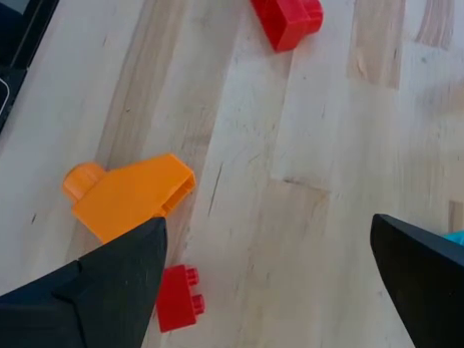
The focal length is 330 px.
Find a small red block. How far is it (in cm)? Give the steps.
Location: (179, 306)
Edges: (171, 267), (184, 326)
Size in the image = sqrt((184 - 171)^2 + (326 - 267)^2) = 60 px
Real size ≈ 3.2 cm
Distance = focal length * real size / size in the image = 330 * 3.2 / 60 = 17.6 cm
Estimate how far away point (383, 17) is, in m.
0.274
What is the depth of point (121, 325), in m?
0.074
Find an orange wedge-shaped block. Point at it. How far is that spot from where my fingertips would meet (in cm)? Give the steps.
Where the fingertips would meet: at (277, 235), depth ≈ 10.9 cm
Orange wedge-shaped block: at (132, 194), depth ≈ 18.7 cm
Ahead = object depth - fingertip depth = 18.7 - 10.9 = 7.8 cm
Right of the fingertips ≈ -7.5 cm
Down from the fingertips ≈ -1.0 cm
Straight-line distance = sqrt(ahead^2 + right^2 + down^2) = sqrt(7.8^2 + (-7.5)^2 + (-1.0)^2) = 10.9 cm
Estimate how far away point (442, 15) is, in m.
0.280
